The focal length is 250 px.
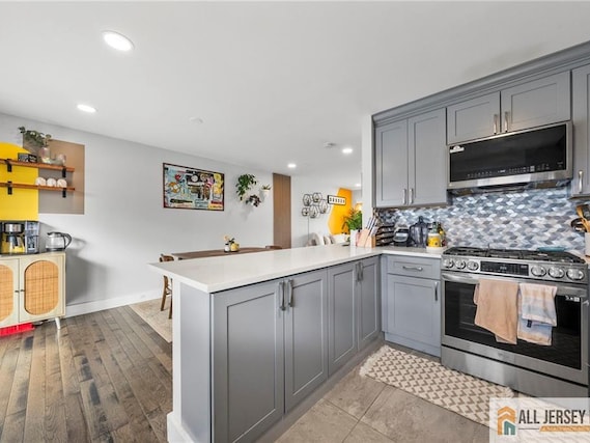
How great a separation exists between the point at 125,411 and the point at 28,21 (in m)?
2.51

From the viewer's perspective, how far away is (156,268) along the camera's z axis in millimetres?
1430

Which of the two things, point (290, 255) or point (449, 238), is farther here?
point (449, 238)

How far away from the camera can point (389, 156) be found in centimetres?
280

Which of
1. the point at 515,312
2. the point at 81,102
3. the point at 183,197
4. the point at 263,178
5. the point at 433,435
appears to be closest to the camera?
the point at 433,435

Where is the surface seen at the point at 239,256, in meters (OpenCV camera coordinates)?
(-0.47, 0.29, 2.04)

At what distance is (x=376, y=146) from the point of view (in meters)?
2.90

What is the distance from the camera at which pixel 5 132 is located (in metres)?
2.77

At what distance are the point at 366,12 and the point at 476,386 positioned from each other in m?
2.64

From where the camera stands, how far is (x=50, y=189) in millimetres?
3002

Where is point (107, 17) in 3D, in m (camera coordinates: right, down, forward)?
(-1.13, -1.23, 1.46)

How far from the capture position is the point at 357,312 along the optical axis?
2.09 metres

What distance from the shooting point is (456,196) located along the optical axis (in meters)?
2.63

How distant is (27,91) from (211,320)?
2.96m

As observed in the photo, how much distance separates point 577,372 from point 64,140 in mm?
5420

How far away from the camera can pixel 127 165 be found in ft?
12.1

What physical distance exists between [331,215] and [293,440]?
6817 millimetres

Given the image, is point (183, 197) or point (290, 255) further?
point (183, 197)

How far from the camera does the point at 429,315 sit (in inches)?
86.4

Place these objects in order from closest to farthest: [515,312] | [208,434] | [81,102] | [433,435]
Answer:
1. [208,434]
2. [433,435]
3. [515,312]
4. [81,102]

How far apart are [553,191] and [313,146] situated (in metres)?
2.89

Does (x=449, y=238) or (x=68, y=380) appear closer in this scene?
(x=68, y=380)

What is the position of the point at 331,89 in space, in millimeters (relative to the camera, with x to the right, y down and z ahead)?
(338, -1243, 2341)
